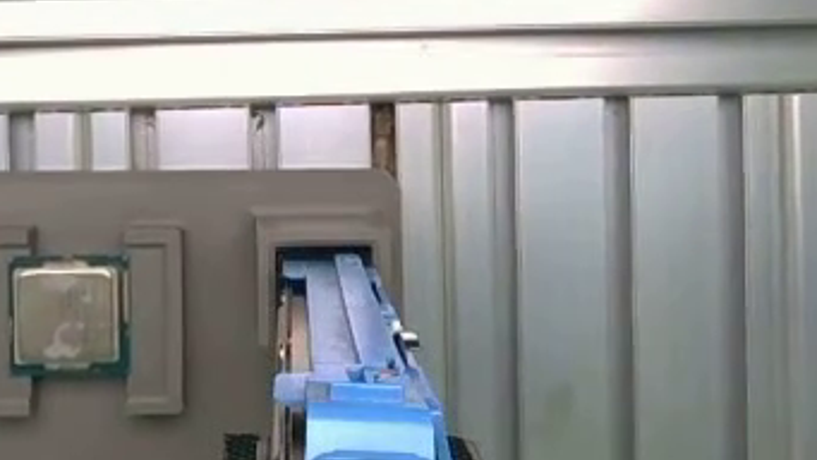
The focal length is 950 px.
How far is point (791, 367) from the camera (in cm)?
32.6
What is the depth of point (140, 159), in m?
0.315
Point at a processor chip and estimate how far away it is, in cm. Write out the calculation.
Location: (68, 298)
Edges: (67, 257), (67, 372)
Apparent span = 372 - 257 = 115 px
True span ≈ 3.6 cm
Depth = focal length · true span / apparent span = 950 · 3.6 / 115 = 29.7 cm
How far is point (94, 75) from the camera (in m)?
0.313
